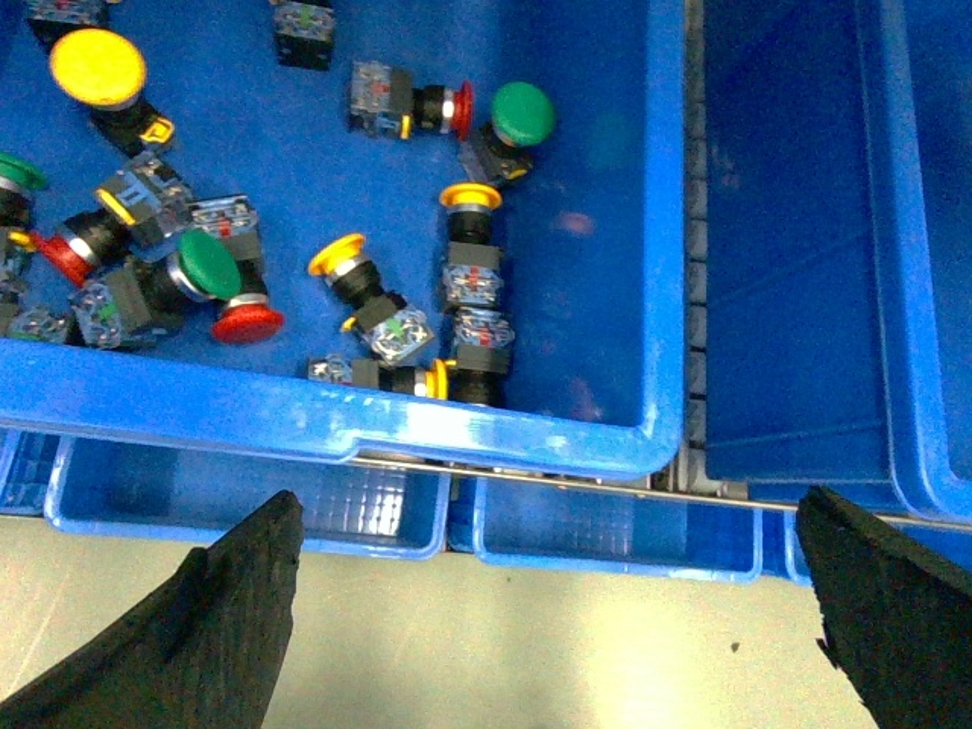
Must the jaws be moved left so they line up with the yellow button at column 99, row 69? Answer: Yes
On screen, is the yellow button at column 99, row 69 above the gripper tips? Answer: Yes.
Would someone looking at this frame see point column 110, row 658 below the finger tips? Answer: Yes.
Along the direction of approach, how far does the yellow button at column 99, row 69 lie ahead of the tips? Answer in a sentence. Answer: To be level with the yellow button at column 99, row 69, the gripper must still advance 9.6 in.
